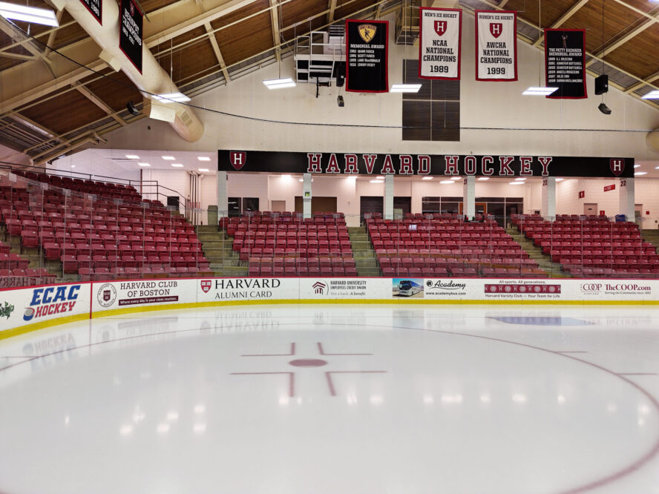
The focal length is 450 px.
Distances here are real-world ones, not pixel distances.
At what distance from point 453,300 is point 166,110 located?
11.7 meters

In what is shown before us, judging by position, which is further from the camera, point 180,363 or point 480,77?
point 480,77

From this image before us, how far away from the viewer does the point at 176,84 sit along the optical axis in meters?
18.2

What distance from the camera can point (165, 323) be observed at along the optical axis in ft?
34.0

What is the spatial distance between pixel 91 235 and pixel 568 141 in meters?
21.5

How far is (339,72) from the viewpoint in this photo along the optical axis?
1720cm

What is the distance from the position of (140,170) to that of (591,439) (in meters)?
23.7

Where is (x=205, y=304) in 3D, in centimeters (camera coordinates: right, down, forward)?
(-387, 179, 1391)

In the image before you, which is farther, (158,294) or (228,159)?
(228,159)

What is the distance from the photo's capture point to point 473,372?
5.89 metres

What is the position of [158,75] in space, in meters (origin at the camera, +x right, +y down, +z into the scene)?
(-5.26, -5.29, 13.75)

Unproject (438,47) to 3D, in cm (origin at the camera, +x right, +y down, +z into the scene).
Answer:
(276, -503, 1128)

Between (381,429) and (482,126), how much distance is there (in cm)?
2090

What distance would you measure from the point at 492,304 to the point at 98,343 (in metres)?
12.0

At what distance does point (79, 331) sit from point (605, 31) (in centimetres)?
2145

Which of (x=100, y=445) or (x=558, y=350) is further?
(x=558, y=350)

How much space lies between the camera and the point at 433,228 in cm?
1744

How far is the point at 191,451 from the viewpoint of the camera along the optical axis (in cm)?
342

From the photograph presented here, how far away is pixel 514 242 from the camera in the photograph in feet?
57.3

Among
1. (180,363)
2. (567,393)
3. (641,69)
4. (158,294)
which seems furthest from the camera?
(641,69)

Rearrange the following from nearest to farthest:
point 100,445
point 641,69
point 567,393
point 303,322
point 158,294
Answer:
point 100,445
point 567,393
point 303,322
point 158,294
point 641,69

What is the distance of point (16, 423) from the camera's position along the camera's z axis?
158 inches

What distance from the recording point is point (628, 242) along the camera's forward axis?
1864 centimetres
